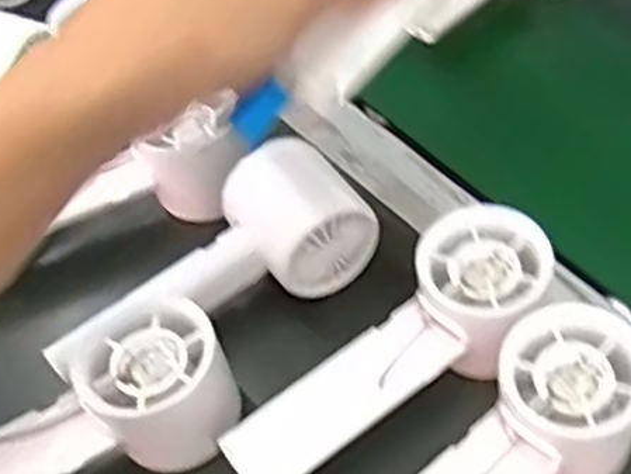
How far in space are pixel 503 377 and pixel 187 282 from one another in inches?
6.16

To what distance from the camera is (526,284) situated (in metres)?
0.343

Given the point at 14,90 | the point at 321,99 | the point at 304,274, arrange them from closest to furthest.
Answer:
1. the point at 14,90
2. the point at 321,99
3. the point at 304,274

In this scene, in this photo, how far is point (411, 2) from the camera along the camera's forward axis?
0.998ft

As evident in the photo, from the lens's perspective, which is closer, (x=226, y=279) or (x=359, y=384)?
(x=359, y=384)

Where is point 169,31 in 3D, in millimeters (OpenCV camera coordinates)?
(-41, -59, 252)

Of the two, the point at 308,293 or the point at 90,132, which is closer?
the point at 90,132

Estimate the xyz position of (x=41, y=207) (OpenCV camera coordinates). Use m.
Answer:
(-0.085, -0.009, 0.277)

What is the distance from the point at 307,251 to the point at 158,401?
97 millimetres

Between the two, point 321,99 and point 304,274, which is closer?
point 321,99

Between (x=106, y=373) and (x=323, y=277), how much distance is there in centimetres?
11.5

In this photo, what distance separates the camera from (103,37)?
0.250m

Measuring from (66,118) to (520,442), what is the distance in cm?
19.7

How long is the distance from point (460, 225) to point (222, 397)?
0.430ft

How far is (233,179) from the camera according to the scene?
408mm

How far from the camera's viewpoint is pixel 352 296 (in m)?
0.418

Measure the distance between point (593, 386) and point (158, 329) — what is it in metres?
0.181

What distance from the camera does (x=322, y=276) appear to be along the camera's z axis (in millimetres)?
411

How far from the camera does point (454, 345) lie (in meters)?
0.350

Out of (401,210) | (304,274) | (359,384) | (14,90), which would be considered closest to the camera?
(14,90)

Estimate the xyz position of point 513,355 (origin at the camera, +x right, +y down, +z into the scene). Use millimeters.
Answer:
(78, 47, 320)

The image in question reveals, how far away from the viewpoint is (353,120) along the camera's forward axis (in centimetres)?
48.9

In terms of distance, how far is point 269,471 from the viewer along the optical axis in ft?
1.083
